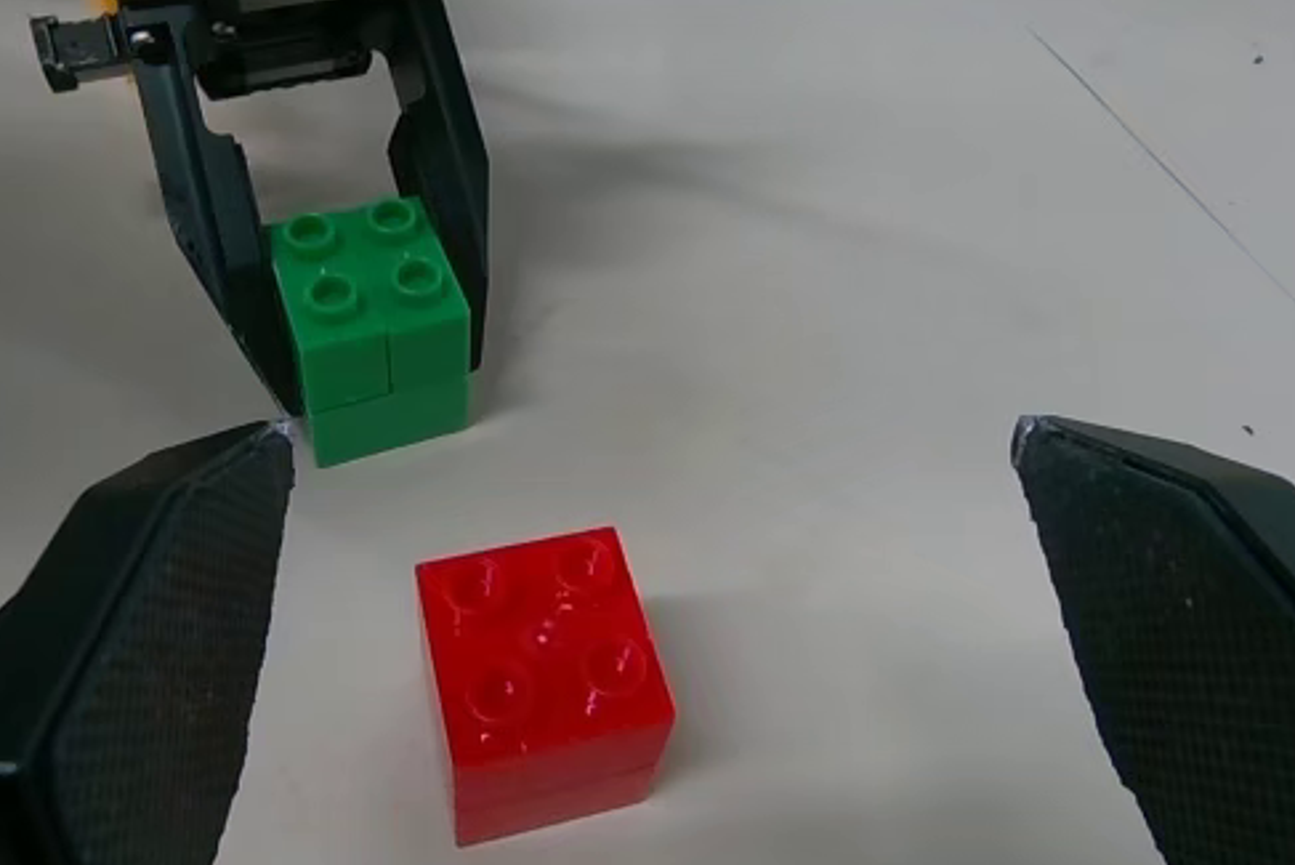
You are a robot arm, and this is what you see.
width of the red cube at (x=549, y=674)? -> 1 inch.
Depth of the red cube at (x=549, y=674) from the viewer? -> 5 inches.
